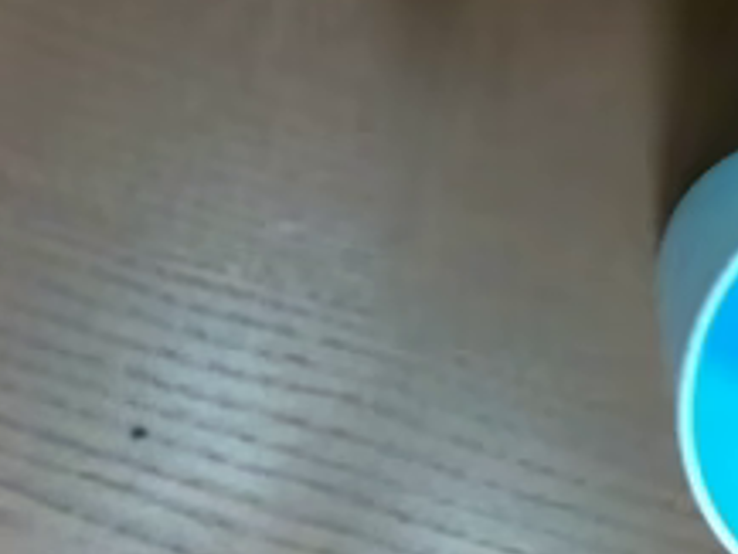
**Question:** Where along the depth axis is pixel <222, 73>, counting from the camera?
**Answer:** approximately 23.1 centimetres

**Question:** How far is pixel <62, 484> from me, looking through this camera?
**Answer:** approximately 25.7 centimetres

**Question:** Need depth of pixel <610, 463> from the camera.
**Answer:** approximately 24.6 centimetres

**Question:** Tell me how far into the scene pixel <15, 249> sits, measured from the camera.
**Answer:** approximately 24.4 centimetres

